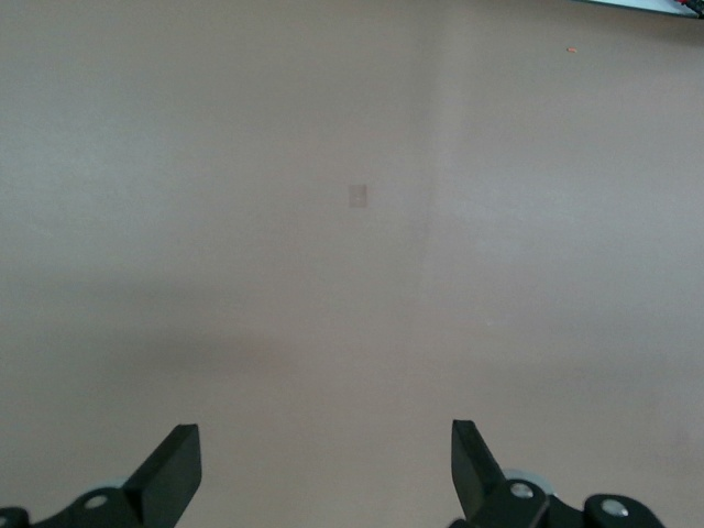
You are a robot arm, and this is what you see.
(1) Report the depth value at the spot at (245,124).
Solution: 54.0 centimetres
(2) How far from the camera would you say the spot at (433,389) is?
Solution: 58.1 centimetres
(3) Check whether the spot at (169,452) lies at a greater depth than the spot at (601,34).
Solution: No
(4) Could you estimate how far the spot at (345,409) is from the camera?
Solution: 57.5 centimetres
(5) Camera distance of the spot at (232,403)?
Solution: 56.5 centimetres
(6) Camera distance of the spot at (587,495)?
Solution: 60.7 centimetres
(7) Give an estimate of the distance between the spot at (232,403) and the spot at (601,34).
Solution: 69.3 centimetres
